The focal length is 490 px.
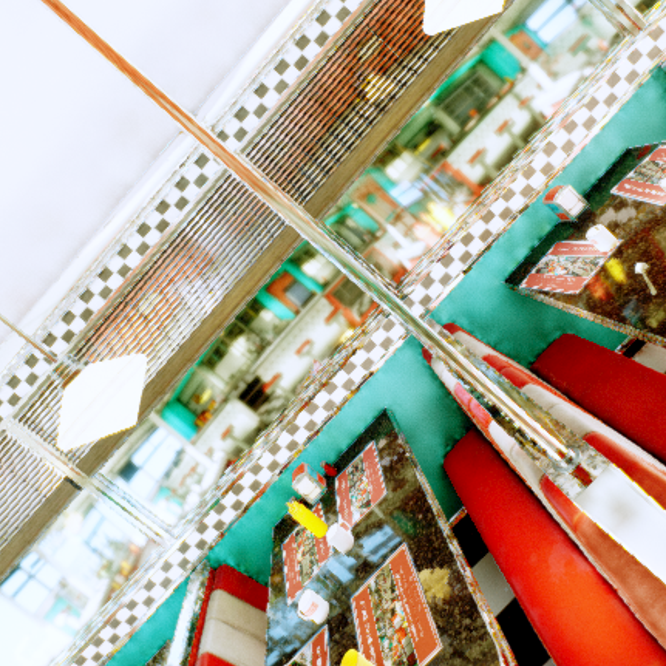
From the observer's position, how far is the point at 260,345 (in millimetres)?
2913

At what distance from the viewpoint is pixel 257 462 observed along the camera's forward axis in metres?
3.05

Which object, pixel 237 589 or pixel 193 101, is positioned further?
pixel 237 589

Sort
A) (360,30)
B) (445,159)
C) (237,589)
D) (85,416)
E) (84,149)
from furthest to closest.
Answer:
(237,589) > (445,159) > (360,30) > (84,149) > (85,416)

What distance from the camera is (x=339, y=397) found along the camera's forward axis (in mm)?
2991

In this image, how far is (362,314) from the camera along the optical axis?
9.57ft

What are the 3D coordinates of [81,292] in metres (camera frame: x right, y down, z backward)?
(-1.42, -0.23, -2.69)

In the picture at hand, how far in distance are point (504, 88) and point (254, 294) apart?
181 centimetres

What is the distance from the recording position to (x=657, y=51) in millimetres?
2638

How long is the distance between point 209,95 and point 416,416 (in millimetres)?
2157

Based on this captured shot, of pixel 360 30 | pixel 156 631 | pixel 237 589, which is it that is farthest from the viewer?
pixel 156 631

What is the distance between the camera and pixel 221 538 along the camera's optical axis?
314cm

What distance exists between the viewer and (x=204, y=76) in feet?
7.78

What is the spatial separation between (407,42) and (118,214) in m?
1.82

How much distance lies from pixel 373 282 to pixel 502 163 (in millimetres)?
1939

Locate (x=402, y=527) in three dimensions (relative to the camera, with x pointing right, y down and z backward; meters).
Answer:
(0.27, 0.77, -2.14)

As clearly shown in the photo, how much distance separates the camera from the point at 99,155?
7.74 feet

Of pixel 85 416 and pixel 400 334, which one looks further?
pixel 400 334

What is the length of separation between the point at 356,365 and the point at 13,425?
2.03m

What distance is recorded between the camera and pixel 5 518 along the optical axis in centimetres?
298

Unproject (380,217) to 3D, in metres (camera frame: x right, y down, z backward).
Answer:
(0.27, -0.67, -2.78)

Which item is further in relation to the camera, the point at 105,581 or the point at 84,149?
the point at 105,581

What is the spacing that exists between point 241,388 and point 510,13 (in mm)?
2596
